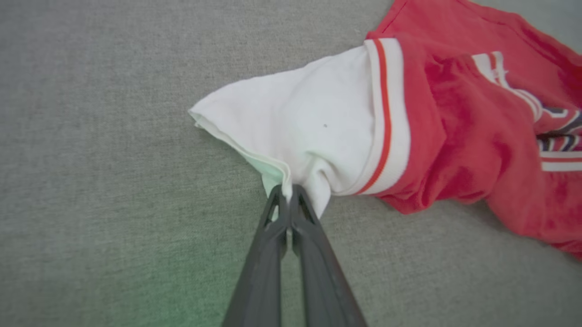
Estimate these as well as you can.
Camera distance of the spot at pixel x=227, y=36 (centimeters)? Format: JSON
=> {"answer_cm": 15.6}
Camera distance of the spot at pixel x=444, y=293 (centimeters)? Format: JSON
=> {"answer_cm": 11.9}
Camera distance of the spot at pixel x=150, y=105 (centimeters)? Format: JSON
=> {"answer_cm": 12.8}
Camera distance of the spot at pixel x=292, y=69 (centimeters)? Format: JSON
=> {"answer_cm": 15.0}
